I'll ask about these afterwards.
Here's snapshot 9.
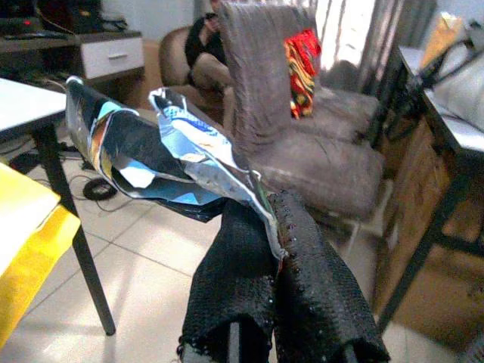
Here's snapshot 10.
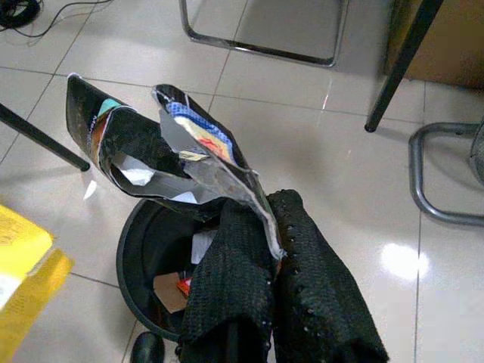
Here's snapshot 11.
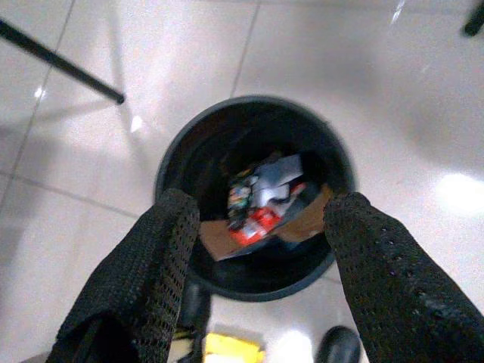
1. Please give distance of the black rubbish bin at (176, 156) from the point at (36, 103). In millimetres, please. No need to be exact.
667mm
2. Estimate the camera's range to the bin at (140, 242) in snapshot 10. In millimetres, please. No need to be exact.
508mm
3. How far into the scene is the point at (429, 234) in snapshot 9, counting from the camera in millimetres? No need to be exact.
666mm
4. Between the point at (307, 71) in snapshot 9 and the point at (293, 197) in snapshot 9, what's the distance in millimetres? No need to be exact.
1373mm
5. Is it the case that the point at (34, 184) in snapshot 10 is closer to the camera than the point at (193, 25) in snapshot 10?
Yes
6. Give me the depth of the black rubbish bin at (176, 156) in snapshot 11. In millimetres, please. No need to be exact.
417mm
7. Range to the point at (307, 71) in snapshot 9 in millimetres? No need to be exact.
1350mm
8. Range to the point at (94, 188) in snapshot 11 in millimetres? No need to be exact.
734mm
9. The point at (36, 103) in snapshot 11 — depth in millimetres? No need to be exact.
842mm
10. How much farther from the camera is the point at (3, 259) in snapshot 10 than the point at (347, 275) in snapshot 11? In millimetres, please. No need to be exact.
123mm
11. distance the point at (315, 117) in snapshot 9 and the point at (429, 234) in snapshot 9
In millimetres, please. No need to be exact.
835mm
